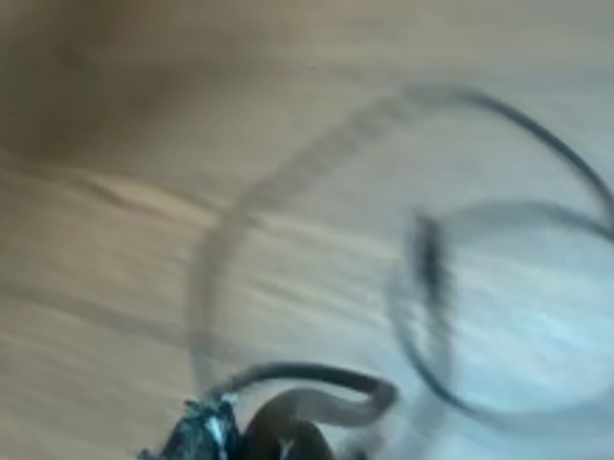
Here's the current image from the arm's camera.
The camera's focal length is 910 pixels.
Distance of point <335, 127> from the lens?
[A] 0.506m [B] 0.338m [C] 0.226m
A
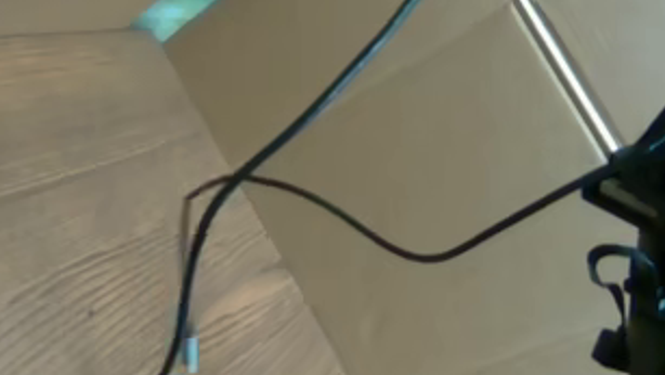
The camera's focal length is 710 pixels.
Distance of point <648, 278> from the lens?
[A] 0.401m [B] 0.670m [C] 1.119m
A
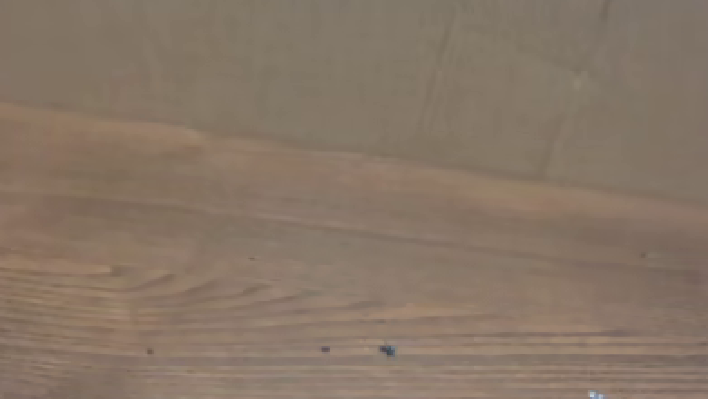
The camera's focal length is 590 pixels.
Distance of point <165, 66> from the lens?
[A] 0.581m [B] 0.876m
A
